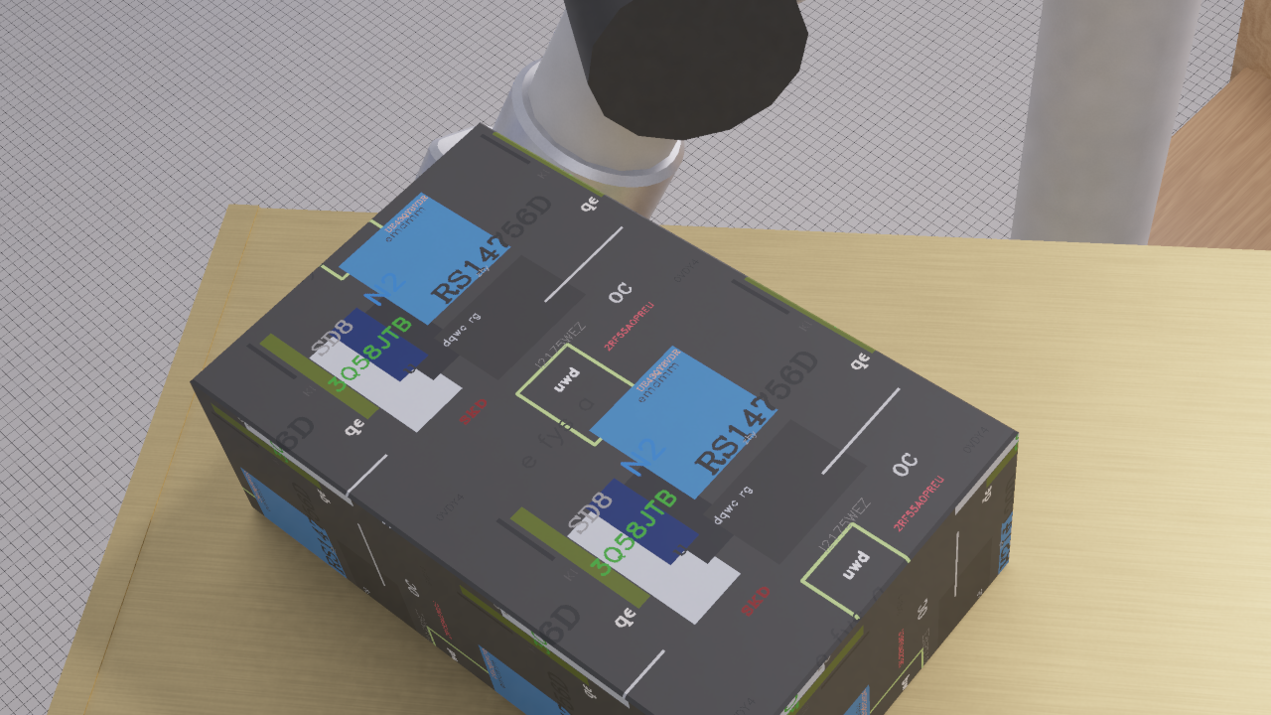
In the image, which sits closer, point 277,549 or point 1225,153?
point 277,549

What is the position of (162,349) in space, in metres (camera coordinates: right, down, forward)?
(-0.583, -0.010, 2.396)

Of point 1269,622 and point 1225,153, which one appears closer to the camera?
point 1269,622

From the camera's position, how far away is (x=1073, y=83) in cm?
78.5

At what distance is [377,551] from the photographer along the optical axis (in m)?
0.437

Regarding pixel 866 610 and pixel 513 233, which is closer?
pixel 866 610

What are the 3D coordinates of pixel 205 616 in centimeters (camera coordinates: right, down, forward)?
(-10.5, 6.3, 47.3)

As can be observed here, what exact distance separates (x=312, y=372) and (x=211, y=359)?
0.287ft

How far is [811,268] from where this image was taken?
1.696 feet

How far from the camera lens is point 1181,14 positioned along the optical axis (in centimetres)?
75.4

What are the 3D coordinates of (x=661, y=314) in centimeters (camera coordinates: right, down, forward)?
(0.6, -1.0, 44.2)

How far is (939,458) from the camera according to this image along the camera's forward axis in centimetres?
41.1

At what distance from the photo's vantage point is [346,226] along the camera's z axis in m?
0.545

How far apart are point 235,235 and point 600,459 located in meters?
0.173

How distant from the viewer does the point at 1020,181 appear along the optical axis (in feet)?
2.834

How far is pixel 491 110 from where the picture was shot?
8.456 ft

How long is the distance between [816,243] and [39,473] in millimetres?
1942

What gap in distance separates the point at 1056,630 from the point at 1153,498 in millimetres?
43

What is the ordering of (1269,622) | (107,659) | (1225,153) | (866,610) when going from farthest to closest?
(1225,153)
(107,659)
(1269,622)
(866,610)

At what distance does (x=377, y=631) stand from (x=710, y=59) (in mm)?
299

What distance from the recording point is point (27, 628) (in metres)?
2.175

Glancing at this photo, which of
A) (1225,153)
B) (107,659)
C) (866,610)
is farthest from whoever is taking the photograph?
(1225,153)

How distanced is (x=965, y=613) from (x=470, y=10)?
2.334m
